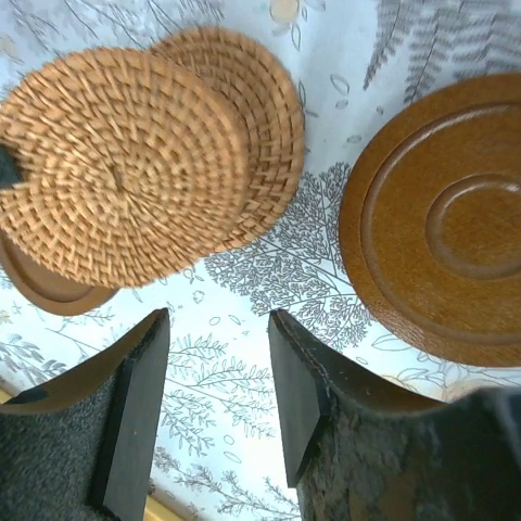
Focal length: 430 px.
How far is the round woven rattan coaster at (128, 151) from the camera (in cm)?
14.9
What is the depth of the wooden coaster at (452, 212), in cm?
16.6
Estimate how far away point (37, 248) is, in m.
0.162
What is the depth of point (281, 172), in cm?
19.1
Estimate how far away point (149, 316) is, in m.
0.135
